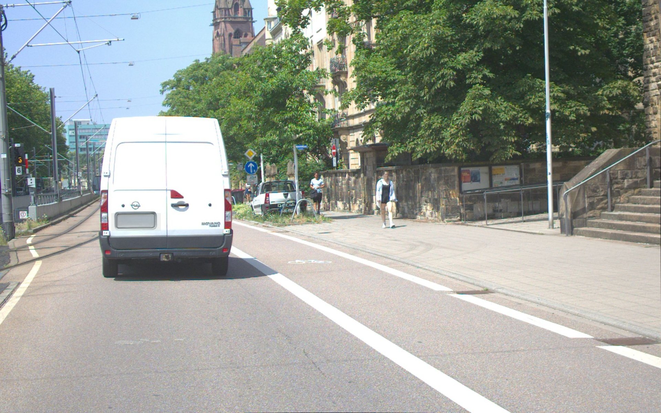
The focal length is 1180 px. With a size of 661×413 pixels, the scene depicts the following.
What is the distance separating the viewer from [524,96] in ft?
108

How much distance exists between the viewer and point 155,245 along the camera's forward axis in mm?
17362

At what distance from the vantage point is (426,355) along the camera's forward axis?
33.2 ft

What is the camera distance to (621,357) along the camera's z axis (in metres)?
9.95

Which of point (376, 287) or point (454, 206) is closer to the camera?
point (376, 287)

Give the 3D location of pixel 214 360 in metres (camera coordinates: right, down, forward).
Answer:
(-0.97, 1.33, 10.00)

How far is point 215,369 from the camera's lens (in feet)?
31.2

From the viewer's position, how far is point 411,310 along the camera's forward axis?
1339 centimetres

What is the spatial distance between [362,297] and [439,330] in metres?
3.20

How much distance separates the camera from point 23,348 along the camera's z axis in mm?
10628

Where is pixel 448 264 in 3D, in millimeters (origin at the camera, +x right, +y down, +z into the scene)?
(1986, 1023, 19468)

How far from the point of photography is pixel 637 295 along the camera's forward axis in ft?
46.3

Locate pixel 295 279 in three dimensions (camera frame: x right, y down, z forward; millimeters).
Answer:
(-476, 1127, 17265)

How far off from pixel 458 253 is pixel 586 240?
2923mm

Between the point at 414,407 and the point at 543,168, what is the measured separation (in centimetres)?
2753

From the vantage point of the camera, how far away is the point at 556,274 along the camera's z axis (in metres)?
17.0

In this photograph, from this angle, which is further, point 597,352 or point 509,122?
point 509,122

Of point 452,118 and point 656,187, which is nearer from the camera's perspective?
point 656,187

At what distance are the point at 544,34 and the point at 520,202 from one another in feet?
16.1

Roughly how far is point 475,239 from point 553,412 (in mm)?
17089

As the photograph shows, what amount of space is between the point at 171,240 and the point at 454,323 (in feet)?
20.8

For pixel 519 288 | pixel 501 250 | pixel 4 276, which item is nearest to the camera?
pixel 519 288

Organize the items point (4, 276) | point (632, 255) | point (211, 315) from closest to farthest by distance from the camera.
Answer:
point (211, 315)
point (4, 276)
point (632, 255)
